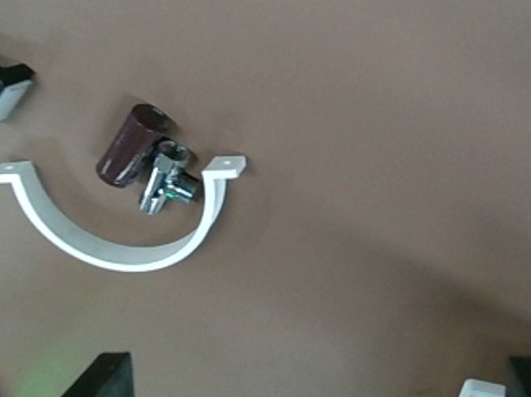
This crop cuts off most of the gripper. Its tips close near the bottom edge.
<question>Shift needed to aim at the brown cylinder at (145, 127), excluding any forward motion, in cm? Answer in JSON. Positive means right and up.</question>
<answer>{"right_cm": -14.0, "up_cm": 5.4}</answer>
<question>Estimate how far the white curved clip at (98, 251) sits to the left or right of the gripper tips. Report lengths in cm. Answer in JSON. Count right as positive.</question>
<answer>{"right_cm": -20.2}</answer>
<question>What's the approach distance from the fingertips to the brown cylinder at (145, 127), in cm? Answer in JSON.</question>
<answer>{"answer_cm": 28.7}</answer>
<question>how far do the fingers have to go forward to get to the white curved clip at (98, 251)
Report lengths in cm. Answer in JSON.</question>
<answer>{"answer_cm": 34.4}</answer>
